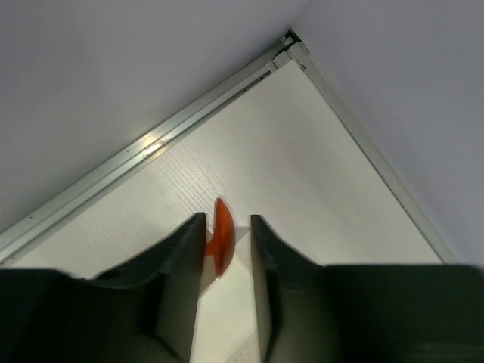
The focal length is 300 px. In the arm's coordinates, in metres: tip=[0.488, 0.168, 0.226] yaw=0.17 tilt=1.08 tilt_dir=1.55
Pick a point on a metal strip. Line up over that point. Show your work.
Metal strip: at (24, 232)
Where the gripper would land: (176, 228)
Gap right in the picture: about -0.154 m
Gap up in the picture: about -0.007 m
Picture right, in the arm's axes = (cos(yaw), sin(yaw)) = (cos(0.17), sin(0.17)) = (0.986, 0.169)
Picture up, in the arm's axes = (-sin(yaw), cos(yaw)) = (-0.169, 0.986)
Move = gap right * picture right + gap up * picture up = -0.154 * (0.986, 0.169) + (-0.007) * (-0.169, 0.986) = (-0.151, -0.033) m
Goal = tip + move = (0.488, 0.168) + (-0.151, -0.033) = (0.337, 0.135) m
Distance to move = sqrt((-0.151)^2 + (-0.033)^2) = 0.155 m
Already lined up (within 0.02 m)? 0.155 >= 0.02, so no
